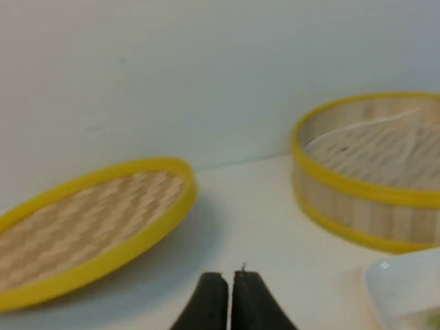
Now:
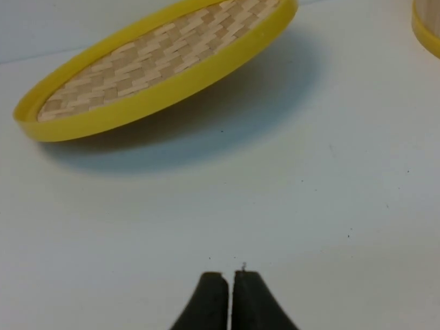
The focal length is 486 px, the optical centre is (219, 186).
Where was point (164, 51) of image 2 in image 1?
[84, 215]
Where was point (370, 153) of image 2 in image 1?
hidden
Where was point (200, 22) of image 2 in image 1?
[116, 190]
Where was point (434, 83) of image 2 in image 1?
[312, 246]
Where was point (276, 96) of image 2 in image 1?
[184, 256]
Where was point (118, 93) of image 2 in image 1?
[39, 258]
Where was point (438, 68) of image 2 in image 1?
[314, 232]
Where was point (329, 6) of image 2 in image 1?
[228, 170]
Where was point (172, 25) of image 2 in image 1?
[91, 189]
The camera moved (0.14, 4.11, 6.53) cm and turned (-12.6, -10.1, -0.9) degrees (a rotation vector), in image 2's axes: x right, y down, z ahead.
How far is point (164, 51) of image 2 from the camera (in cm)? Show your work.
Same point in image 1: (84, 215)
Lens distortion: small
With the camera's turn undone = (84, 215) rotated by (12.6, 10.1, 0.9) degrees = (173, 107)
Parallax in y = 107 - 51 = 56 px
Pixels from centre = 107 - 186 = -79 px
Depth = (focal length * move down - pixels from centre * move ahead) / parallax = (486 * 4.11 - (-79) * 6.53) / 56 = (1997.46 - (-515.87)) / 56 = 2513.33 / 56 = 44.9 cm
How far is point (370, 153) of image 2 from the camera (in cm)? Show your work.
Same point in image 1: hidden, so can't triangulate
Estimated depth: about 34.9 cm
